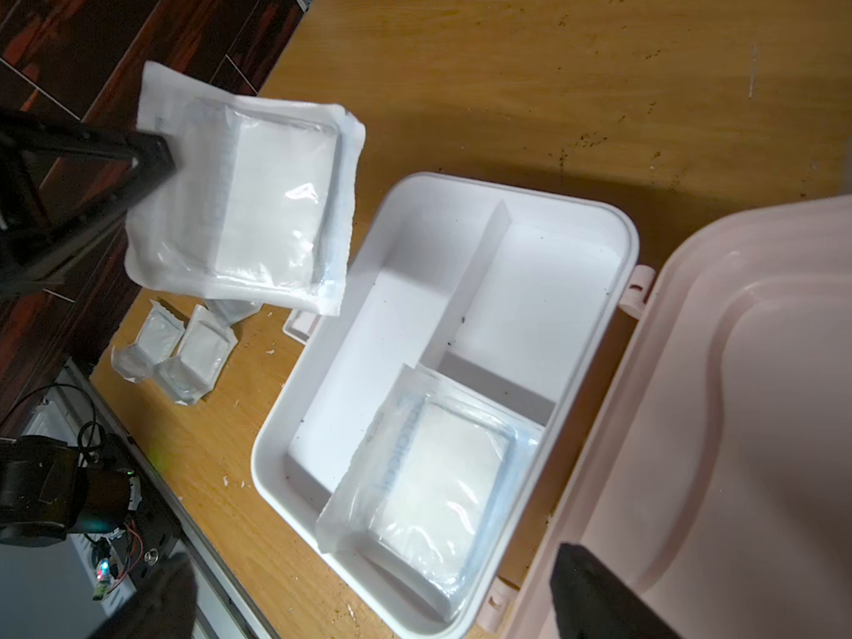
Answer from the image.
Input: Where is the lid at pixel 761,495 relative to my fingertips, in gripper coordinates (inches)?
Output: right by 5.3 in, down by 0.9 in and forward by 1.8 in
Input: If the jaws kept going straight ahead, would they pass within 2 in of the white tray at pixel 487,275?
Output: nope
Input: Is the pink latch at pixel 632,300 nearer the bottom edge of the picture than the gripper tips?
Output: nope
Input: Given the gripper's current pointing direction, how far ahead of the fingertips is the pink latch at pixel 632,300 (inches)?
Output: 4.5 in
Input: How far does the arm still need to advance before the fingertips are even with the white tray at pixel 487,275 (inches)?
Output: 6.9 in
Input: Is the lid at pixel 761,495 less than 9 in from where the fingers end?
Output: yep
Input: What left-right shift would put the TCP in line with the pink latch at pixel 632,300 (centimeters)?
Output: right by 11.8 cm
